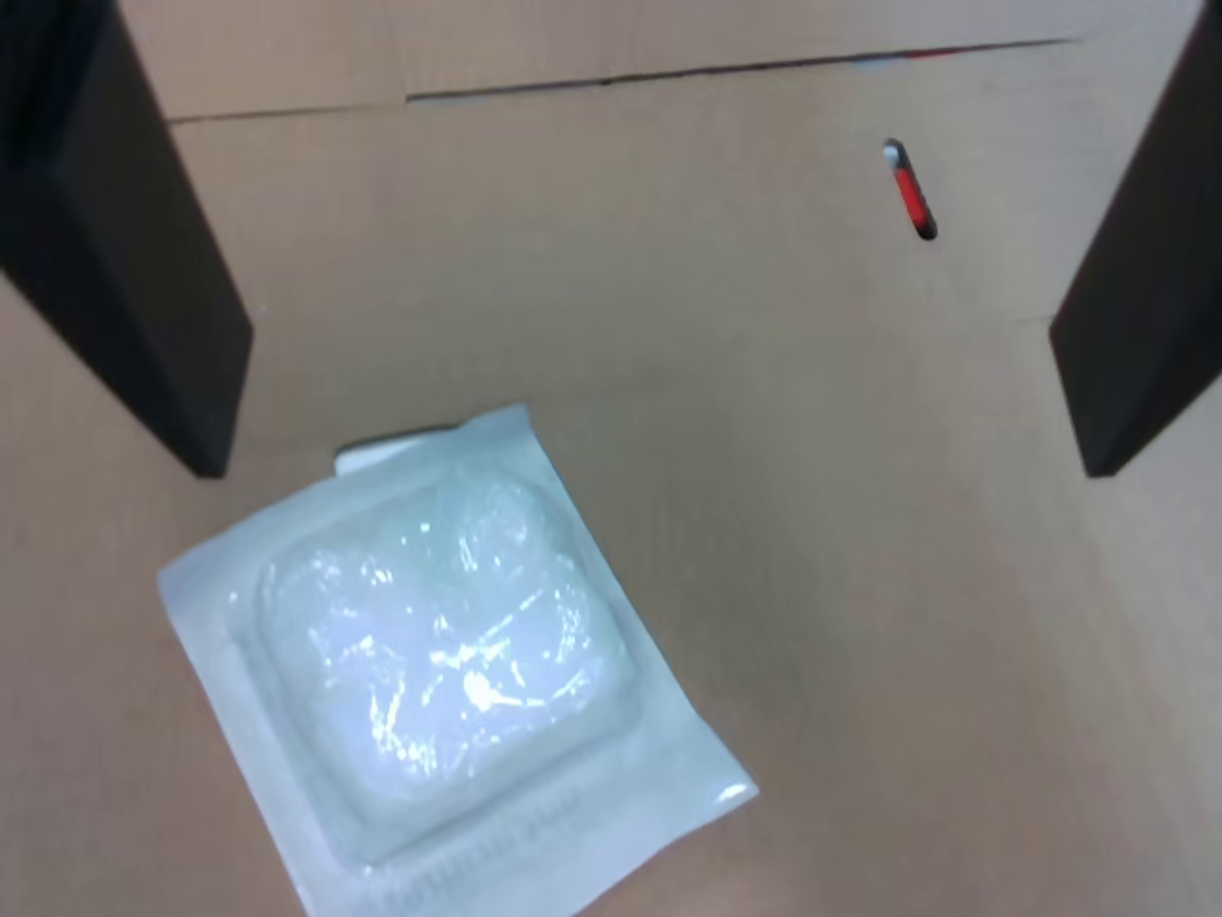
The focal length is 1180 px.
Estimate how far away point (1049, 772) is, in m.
0.22
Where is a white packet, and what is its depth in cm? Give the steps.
Pixel: (464, 734)
Edge pixels: (254, 793), (630, 605)
Apparent span = sqrt((630 - 254)^2 + (793 - 605)^2) = 420 px
Real span: about 7.2 cm
Distance from the camera = focal length * real span / apparent span = 1180 * 7.2 / 420 = 20.2 cm
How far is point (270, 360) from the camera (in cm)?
22.9
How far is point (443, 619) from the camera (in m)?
0.19
